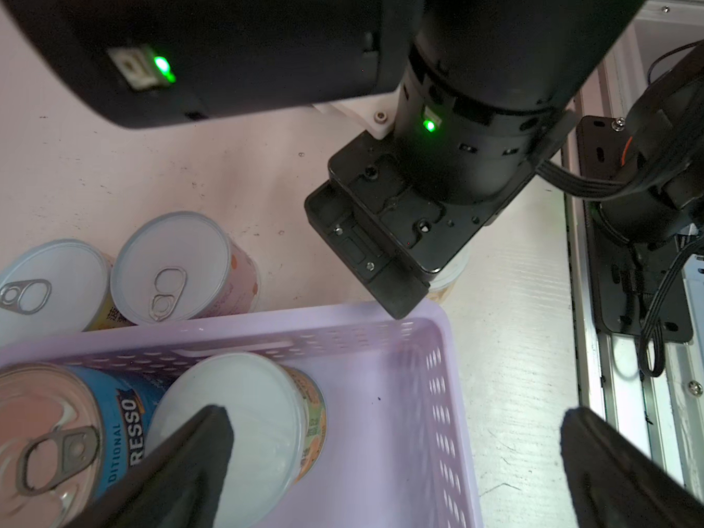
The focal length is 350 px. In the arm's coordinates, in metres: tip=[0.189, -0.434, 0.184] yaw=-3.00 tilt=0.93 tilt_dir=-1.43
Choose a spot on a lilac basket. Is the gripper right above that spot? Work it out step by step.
Lilac basket: pixel (387, 491)
Spot straight below the gripper: (394, 420)
Gap right in the picture ~ -0.006 m
Gap up in the picture ~ -0.040 m
Picture right, in the arm's axes = (cos(yaw), sin(yaw)) = (cos(-3.00), sin(-3.00)) = (-0.990, -0.141)
Picture up, in the arm's axes = (-sin(yaw), cos(yaw)) = (0.141, -0.990)
Move = gap right * picture right + gap up * picture up = -0.006 * (-0.990, -0.141) + (-0.040) * (0.141, -0.990) = (0.000, 0.040) m
New position = tip + move = (0.189, -0.434) + (0.000, 0.040) = (0.189, -0.394) m
Length of the move = sqrt(0.000**2 + 0.040**2) = 0.040 m
Lined up (within 0.02 m)? 0.040 >= 0.02, so no
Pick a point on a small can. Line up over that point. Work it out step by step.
Small can: pixel (182, 274)
Spot straight below the gripper: (394, 420)
Gap right in the picture ~ -0.138 m
Gap up in the picture ~ 0.080 m
Picture right, in the arm's axes = (cos(yaw), sin(yaw)) = (cos(-3.00), sin(-3.00)) = (-0.990, -0.141)
Picture up, in the arm's axes = (-sin(yaw), cos(yaw)) = (0.141, -0.990)
Move = gap right * picture right + gap up * picture up = -0.138 * (-0.990, -0.141) + 0.080 * (0.141, -0.990) = (0.148, -0.060) m
New position = tip + move = (0.189, -0.434) + (0.148, -0.060) = (0.337, -0.494) m
Length of the move = sqrt(0.148**2 + (-0.060)**2) = 0.160 m
Lined up already (within 0.02 m)? 0.160 >= 0.02, so no
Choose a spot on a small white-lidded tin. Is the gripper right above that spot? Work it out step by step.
Small white-lidded tin: pixel (50, 296)
Spot straight below the gripper: (394, 420)
Gap right in the picture ~ -0.219 m
Gap up in the picture ~ 0.068 m
Picture right, in the arm's axes = (cos(yaw), sin(yaw)) = (cos(-3.00), sin(-3.00)) = (-0.990, -0.141)
Picture up, in the arm's axes = (-sin(yaw), cos(yaw)) = (0.141, -0.990)
Move = gap right * picture right + gap up * picture up = -0.219 * (-0.990, -0.141) + 0.068 * (0.141, -0.990) = (0.226, -0.036) m
New position = tip + move = (0.189, -0.434) + (0.226, -0.036) = (0.415, -0.470) m
Length of the move = sqrt(0.226**2 + (-0.036)**2) = 0.229 m
Lined up (within 0.02 m)? 0.229 >= 0.02, so no
